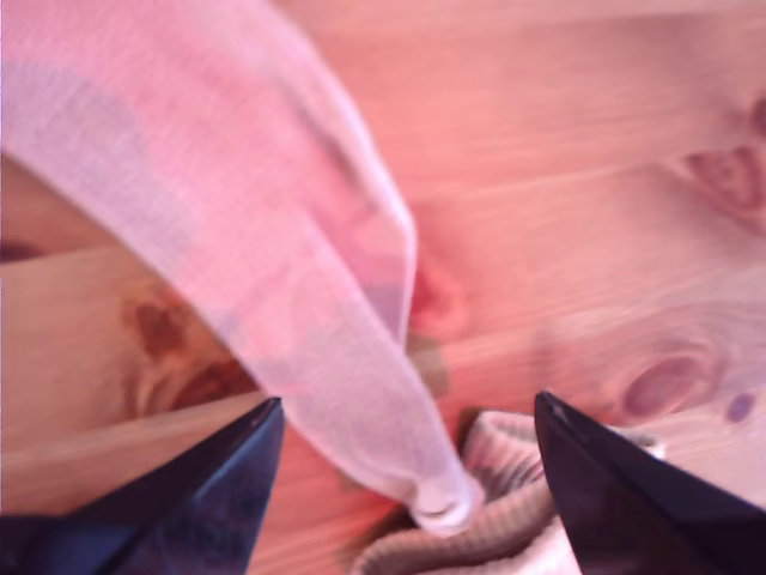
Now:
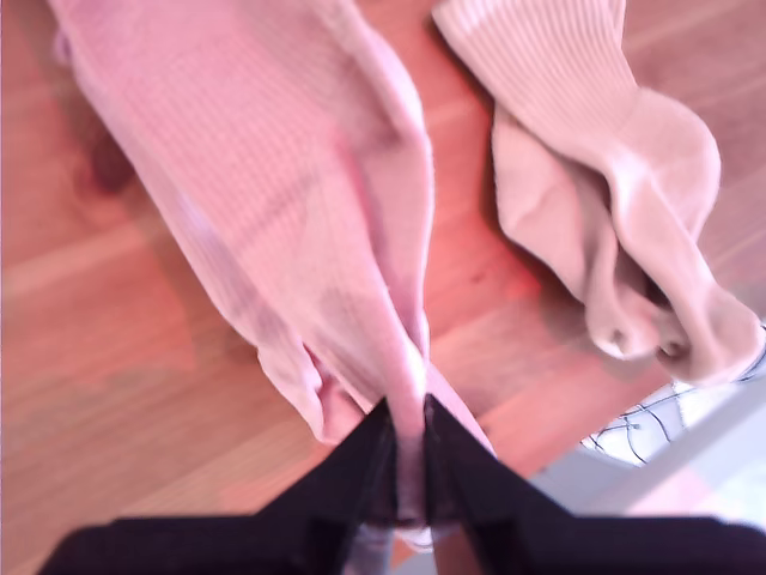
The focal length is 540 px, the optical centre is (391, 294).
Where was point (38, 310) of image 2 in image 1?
out of view
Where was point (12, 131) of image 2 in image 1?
out of view
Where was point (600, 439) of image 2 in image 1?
out of view
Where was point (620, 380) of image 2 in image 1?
out of view
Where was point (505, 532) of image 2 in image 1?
on the gripper
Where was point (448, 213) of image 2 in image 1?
out of view
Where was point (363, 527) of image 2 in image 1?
on the gripper
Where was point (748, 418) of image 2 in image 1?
out of view
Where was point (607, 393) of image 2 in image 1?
out of view
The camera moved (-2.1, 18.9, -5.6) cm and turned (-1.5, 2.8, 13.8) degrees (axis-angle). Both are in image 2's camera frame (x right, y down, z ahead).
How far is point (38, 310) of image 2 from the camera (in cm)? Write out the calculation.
Match in image 1: out of view, so can't triangulate
Estimated depth ≈ 18.4 cm
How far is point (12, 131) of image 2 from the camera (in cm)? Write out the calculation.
Match in image 1: out of view, so can't triangulate
Estimated depth ≈ 17.6 cm
